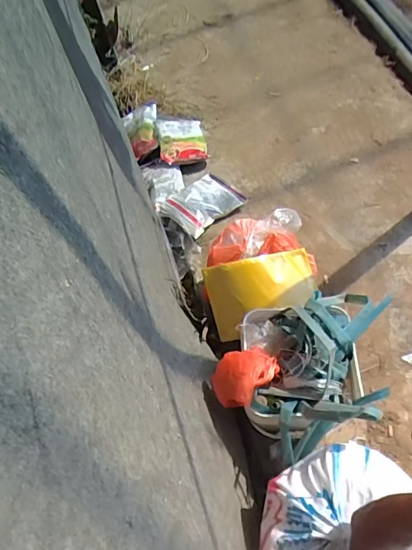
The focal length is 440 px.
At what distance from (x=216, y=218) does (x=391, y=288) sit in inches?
21.86

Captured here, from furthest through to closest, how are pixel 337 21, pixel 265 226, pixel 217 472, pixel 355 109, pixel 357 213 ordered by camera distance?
pixel 337 21, pixel 355 109, pixel 357 213, pixel 265 226, pixel 217 472

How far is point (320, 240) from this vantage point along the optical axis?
1.346 metres

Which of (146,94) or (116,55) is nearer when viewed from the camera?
(146,94)

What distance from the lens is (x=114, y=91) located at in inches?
67.24

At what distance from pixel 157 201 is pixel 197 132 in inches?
13.02

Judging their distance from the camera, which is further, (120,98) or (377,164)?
(120,98)

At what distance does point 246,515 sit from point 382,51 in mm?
1664

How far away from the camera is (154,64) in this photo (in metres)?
1.865

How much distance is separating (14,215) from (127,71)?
1.790m

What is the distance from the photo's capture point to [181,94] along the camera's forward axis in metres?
1.705

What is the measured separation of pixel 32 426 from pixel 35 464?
19 millimetres

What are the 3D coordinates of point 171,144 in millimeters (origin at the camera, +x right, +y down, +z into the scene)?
(-117, -450, 1517)

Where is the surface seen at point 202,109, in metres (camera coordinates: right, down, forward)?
(-0.014, -0.634, 1.691)

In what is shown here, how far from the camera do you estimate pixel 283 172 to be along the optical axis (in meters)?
1.493

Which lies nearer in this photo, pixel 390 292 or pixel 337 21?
pixel 390 292

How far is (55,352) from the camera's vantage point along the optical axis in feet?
0.878

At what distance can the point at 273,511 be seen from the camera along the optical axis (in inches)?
30.45

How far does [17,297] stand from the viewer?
25.2cm

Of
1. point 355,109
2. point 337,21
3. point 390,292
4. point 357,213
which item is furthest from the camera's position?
point 337,21

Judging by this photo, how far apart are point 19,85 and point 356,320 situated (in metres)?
0.740

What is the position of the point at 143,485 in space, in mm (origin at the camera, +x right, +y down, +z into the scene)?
(-50, 168, 353)

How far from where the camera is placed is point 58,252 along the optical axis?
0.353 m
